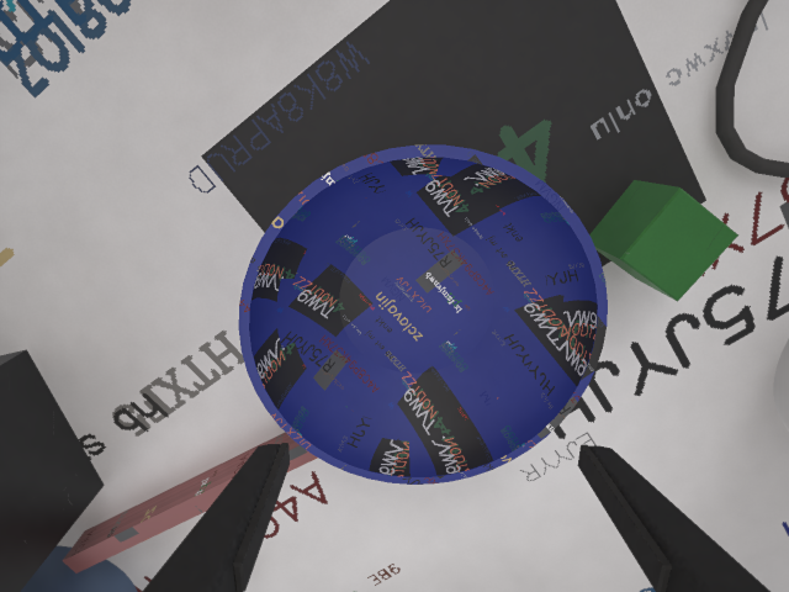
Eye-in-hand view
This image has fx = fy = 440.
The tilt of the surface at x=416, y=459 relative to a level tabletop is 65 deg.
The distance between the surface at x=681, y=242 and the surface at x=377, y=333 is 0.109 m.
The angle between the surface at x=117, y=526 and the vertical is 0 deg.
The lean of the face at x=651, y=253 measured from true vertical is 90 deg.
